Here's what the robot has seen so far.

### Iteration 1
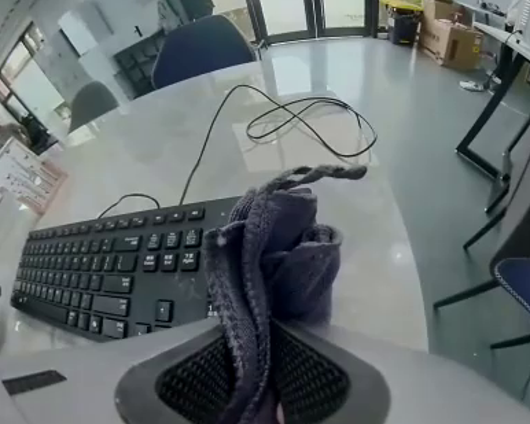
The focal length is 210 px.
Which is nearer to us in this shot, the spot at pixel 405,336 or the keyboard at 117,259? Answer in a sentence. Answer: I'd say the spot at pixel 405,336.
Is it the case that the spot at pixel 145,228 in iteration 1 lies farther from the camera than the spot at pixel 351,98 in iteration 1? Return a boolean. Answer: false
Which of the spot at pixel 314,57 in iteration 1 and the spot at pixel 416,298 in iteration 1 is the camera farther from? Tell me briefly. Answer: Probably the spot at pixel 314,57 in iteration 1.

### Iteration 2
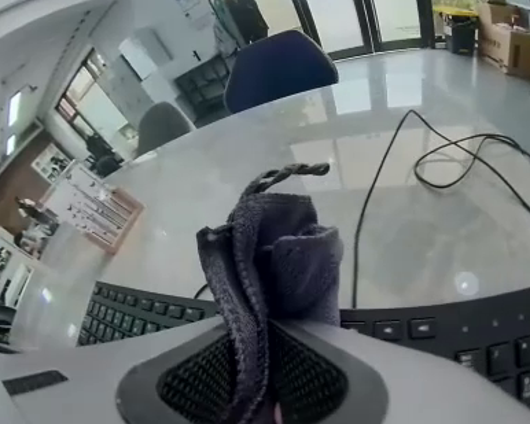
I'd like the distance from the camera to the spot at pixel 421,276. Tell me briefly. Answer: Estimated at 124 mm.

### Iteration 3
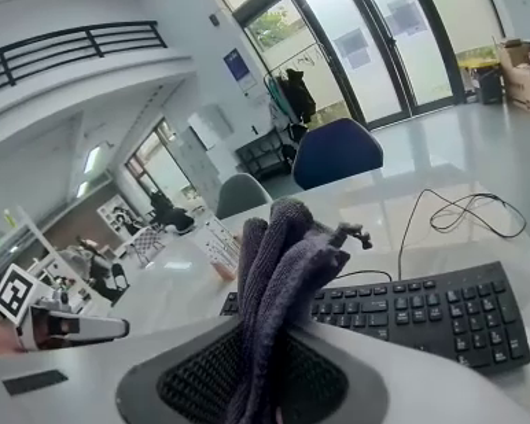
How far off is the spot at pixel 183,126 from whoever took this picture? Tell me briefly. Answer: Close to 3915 mm.
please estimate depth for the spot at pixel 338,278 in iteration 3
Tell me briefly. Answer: 329 mm or so.
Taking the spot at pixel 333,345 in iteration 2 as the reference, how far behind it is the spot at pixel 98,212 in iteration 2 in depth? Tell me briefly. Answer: Roughly 217 mm.
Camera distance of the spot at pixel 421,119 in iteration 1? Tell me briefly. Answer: Approximately 1318 mm.
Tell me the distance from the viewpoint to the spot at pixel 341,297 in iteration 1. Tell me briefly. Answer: Approximately 136 mm.
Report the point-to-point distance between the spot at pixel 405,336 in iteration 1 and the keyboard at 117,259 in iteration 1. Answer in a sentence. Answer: They're about 243 mm apart.
